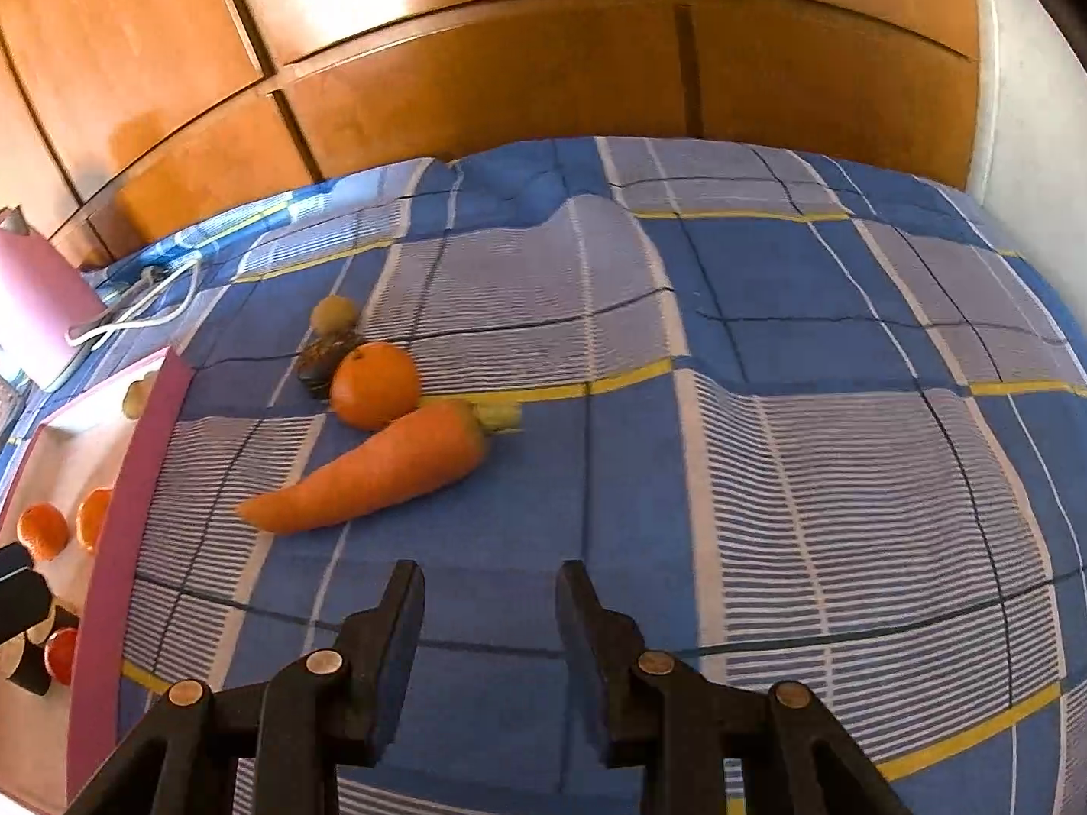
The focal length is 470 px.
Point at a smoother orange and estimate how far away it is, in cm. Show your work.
Position in the image: (377, 385)
Opposite edges: (334, 410), (413, 361)
Span in the image = sqrt((413 - 334)^2 + (410 - 361)^2) = 93 px
Real span ≈ 4.1 cm
Depth = focal length * real span / span in the image = 470 * 4.1 / 93 = 20.7 cm
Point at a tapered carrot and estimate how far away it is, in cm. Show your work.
Position in the image: (432, 447)
Opposite edges: (366, 440), (399, 502)
Span in the image = sqrt((399 - 366)^2 + (502 - 440)^2) = 70 px
Real span ≈ 2.6 cm
Depth = focal length * real span / span in the image = 470 * 2.6 / 70 = 17.5 cm
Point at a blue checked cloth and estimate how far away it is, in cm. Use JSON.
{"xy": [814, 436], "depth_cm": 15.2}
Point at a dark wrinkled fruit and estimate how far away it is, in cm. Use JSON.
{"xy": [318, 360], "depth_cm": 22.1}
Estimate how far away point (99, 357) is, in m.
0.385
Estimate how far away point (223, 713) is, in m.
0.064
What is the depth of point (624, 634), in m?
0.088
